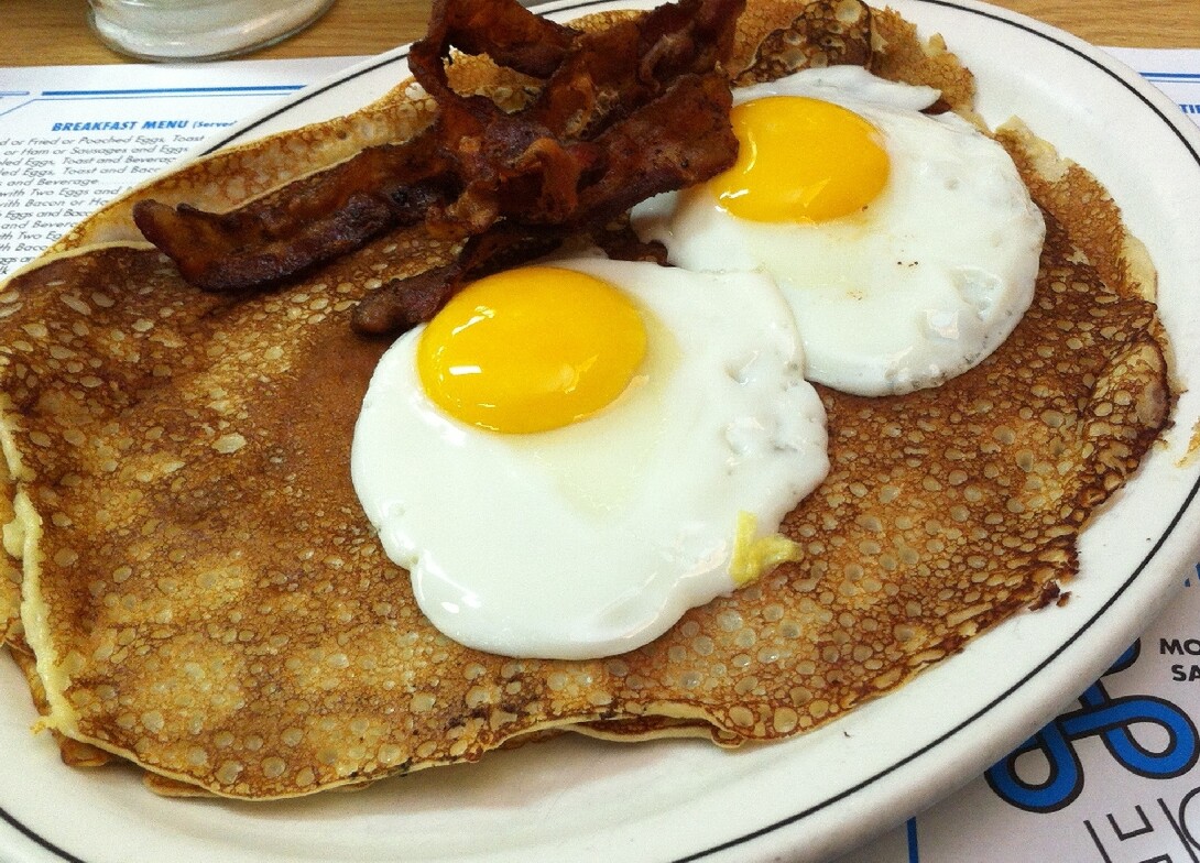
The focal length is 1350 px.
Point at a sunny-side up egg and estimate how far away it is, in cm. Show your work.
Location: (588, 452)
Endpoints: (372, 521), (804, 381)
Size in the image = sqrt((804 - 372)^2 + (521 - 381)^2) = 454 px
Real size: about 8.6 cm
Depth = focal length * real size / size in the image = 1350 * 8.6 / 454 = 25.6 cm
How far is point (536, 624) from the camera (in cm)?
23.8
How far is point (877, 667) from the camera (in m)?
0.234
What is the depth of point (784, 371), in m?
0.266
